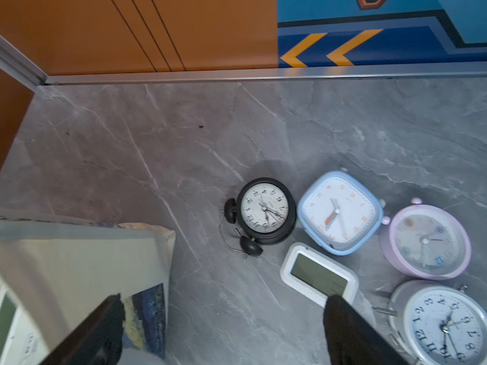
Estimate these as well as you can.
Query: After rotating the image 180 degrees, would the white digital alarm clock at (321, 278) be shown lower than the black alarm clock at (261, 208)?
A: no
B: yes
Result: A
Query: Measuring distance in pixels from the image's bottom edge, which of the black alarm clock at (261, 208) or the white digital alarm clock at (321, 278) is closer?
A: the white digital alarm clock
B: the black alarm clock
Result: A
